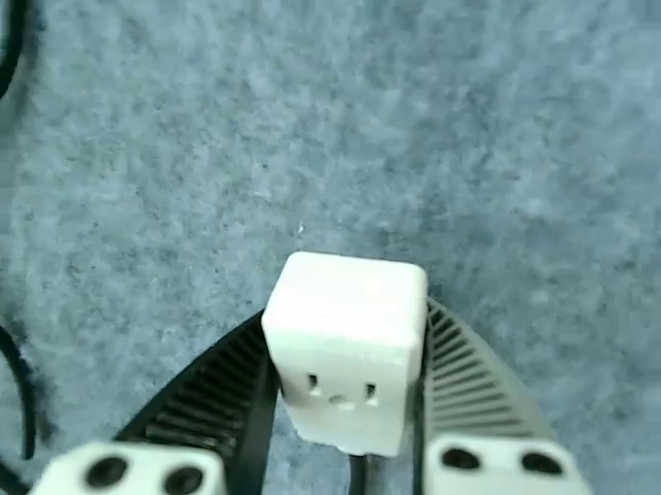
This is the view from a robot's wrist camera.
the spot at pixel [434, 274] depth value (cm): 12.0
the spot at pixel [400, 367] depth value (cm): 9.2
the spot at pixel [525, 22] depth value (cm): 9.9
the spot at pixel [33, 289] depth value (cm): 13.1
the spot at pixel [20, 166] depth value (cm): 11.9
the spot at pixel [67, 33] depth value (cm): 10.6
